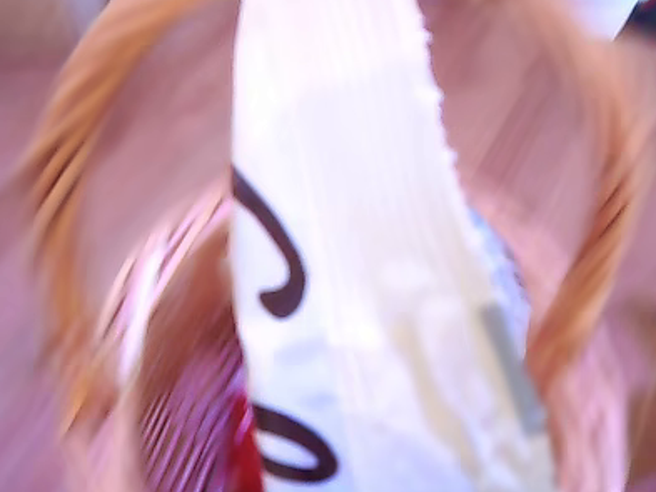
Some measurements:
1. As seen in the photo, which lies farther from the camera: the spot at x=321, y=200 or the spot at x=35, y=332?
the spot at x=35, y=332
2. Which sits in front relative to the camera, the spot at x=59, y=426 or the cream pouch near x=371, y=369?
Going with the cream pouch near x=371, y=369.
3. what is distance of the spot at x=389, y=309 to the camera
Estimated at 7.3 cm.
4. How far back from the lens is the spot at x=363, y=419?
Maybe 7.2 cm.
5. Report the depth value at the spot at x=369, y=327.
I'd estimate 7.3 cm.
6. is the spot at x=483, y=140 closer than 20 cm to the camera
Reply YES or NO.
NO
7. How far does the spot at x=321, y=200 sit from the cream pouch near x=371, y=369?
Best guess: 1.7 cm.
